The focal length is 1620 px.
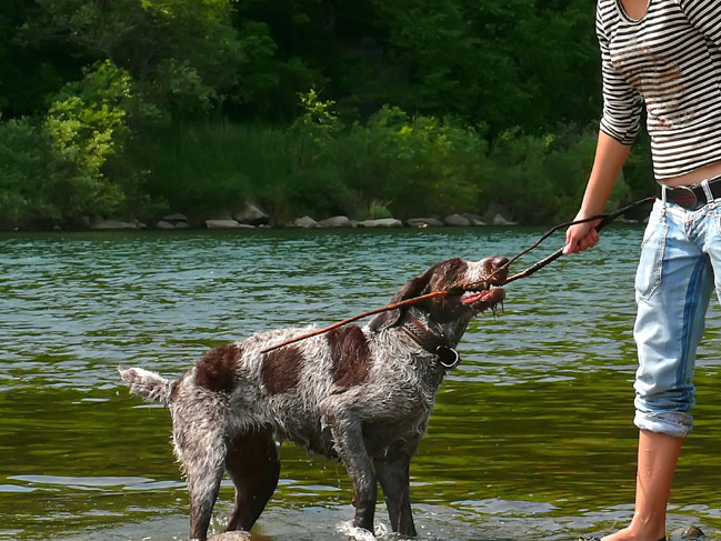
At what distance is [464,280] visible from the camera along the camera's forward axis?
7.23 m

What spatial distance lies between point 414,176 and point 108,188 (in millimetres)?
10942

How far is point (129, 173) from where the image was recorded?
49.6 metres

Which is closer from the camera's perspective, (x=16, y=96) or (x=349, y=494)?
(x=349, y=494)

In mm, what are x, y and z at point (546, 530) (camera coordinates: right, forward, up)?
(854, 7450, -1197)

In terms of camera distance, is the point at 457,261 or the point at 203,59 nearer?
the point at 457,261

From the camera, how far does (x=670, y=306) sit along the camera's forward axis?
643 centimetres

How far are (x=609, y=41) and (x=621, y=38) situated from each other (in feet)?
0.31

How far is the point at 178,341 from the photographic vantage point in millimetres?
16711

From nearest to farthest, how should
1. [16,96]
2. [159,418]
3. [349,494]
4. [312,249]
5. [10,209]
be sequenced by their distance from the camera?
[349,494] < [159,418] < [312,249] < [10,209] < [16,96]

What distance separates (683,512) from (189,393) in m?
2.44

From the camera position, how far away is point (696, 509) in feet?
25.6

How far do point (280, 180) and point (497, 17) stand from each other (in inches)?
668

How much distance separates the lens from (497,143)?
2326 inches

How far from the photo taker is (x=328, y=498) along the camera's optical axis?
338 inches

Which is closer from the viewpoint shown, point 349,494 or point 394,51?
point 349,494

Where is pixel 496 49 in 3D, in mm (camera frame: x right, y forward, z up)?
(5483, 65378, 8954)

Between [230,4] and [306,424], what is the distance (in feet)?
174

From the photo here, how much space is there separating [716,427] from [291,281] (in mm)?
15694

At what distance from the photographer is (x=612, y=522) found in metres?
7.56

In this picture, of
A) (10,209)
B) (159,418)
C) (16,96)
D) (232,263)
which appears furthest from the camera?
(16,96)

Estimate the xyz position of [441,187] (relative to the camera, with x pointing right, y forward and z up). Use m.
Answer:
(2.71, 54.12, 2.79)

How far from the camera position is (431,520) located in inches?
307
